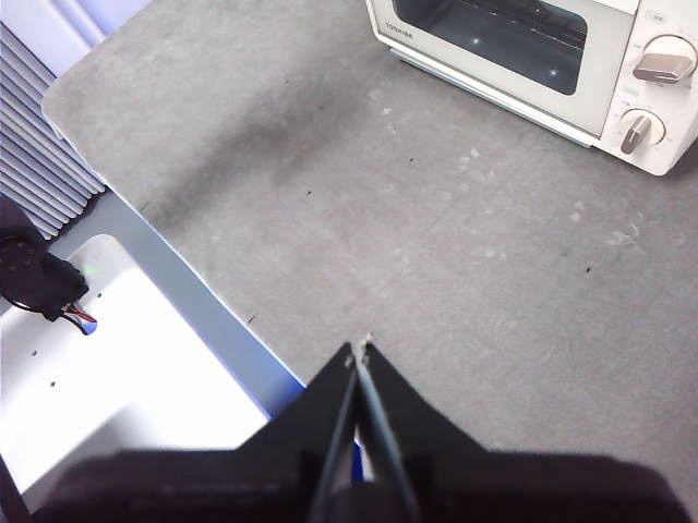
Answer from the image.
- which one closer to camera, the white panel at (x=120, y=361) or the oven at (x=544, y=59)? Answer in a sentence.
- In the comparison between the white panel at (x=120, y=361) and the oven at (x=544, y=59), the closer to the camera is the oven.
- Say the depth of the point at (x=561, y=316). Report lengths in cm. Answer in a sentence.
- The distance between the lens and the point at (x=561, y=316) is 43.8 centimetres.
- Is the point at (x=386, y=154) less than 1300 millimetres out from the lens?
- yes
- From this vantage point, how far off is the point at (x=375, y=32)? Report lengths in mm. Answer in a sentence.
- The point at (x=375, y=32) sits 597 millimetres from the camera.
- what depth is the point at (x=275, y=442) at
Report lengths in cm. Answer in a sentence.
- The point at (x=275, y=442) appears at a camera distance of 8.0 centimetres.
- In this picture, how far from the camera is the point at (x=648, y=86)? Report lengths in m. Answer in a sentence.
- The camera sees the point at (x=648, y=86) at a depth of 0.375 metres.
